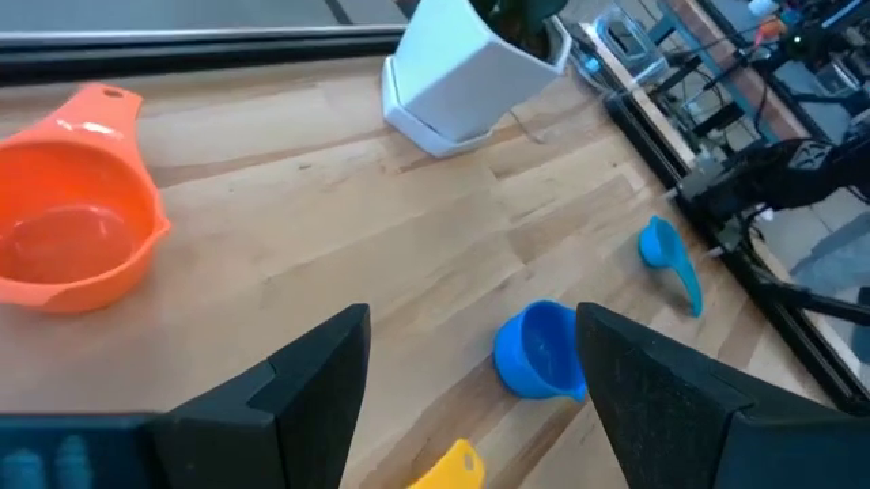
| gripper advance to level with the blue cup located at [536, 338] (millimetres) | 244 |
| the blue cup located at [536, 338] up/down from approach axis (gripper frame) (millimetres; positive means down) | +154 |
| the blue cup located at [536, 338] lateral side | right |
